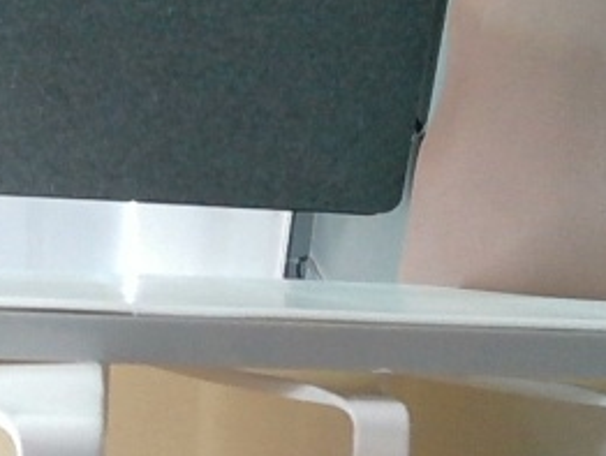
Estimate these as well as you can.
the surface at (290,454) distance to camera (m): 0.249
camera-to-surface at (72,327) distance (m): 0.185
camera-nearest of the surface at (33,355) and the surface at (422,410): surface at (33,355)
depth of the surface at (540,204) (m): 0.485
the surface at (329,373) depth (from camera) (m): 0.205
